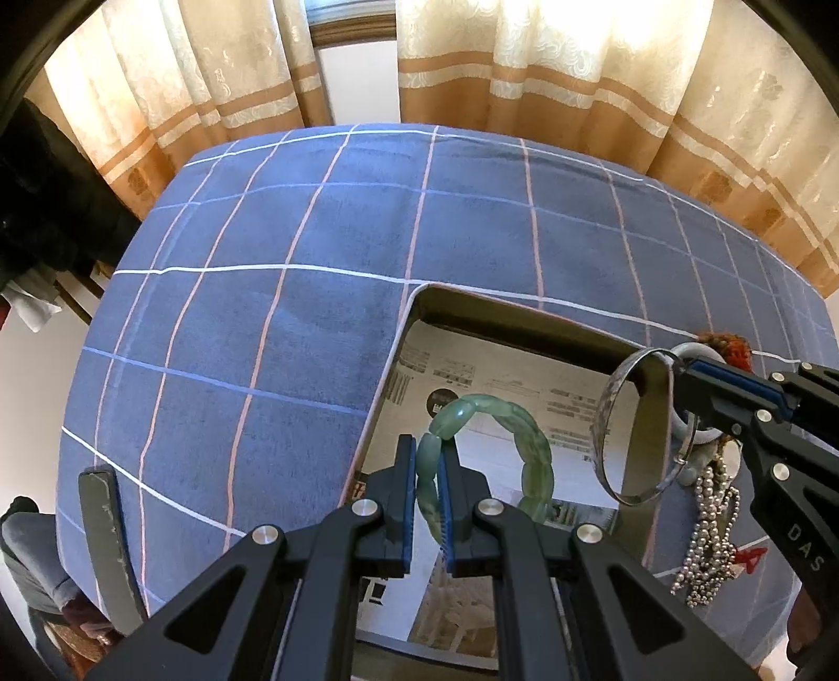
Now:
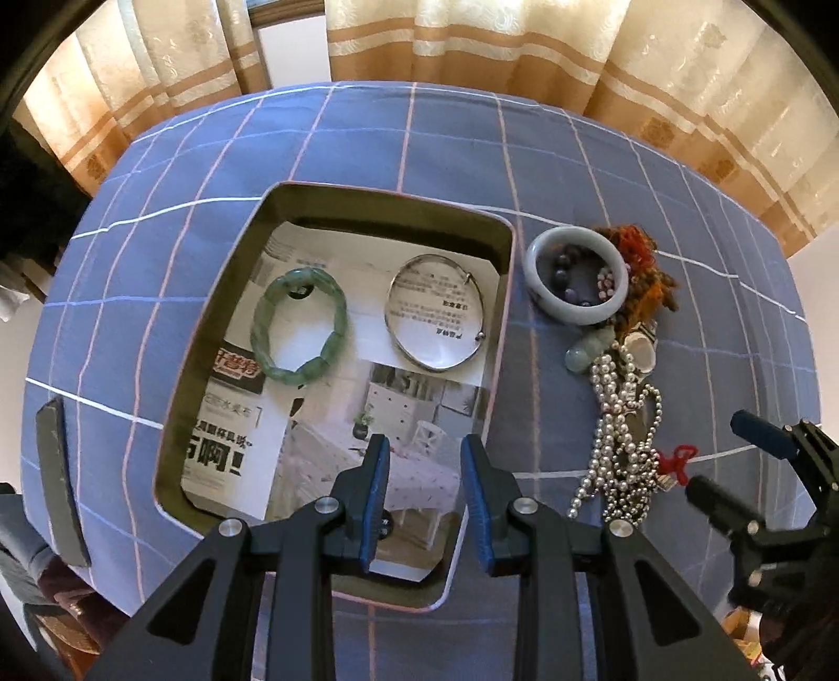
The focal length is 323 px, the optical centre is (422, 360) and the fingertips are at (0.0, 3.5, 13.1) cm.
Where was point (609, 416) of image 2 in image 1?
[705, 522]
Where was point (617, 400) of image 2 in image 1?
[713, 509]
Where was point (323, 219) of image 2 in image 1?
[455, 318]
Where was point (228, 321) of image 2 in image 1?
[368, 448]
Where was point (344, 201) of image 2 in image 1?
[491, 310]
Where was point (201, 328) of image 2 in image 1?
[357, 461]
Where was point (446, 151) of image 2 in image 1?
[573, 238]
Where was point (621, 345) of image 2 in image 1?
[720, 457]
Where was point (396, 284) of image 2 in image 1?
[547, 407]
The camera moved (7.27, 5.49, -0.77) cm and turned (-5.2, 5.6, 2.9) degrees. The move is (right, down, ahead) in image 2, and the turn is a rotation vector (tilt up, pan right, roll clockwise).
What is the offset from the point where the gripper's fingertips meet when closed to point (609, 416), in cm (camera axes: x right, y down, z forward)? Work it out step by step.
In image 1: (705, 522)
Lens distortion: too large to triangulate
Estimated depth ≈ 17.0 cm
Right of the camera ≈ 11.3 cm
Down from the camera ≈ 3.4 cm
Offset = (right, down, depth) − fingertips = (11.3, 3.4, 17.0) − (0.0, 3.5, 13.1) = (11.3, -0.1, 3.9) cm
Between the fingers? no
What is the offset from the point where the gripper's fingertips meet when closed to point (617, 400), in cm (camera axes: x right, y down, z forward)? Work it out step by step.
In image 1: (713, 509)
Lens distortion: too large to triangulate
Estimated depth ≈ 17.0 cm
Right of the camera ≈ 11.9 cm
Down from the camera ≈ 2.5 cm
Offset = (right, down, depth) − fingertips = (11.9, 2.5, 17.0) − (0.0, 3.5, 13.1) = (11.9, -1.0, 3.9) cm
Between the fingers? no
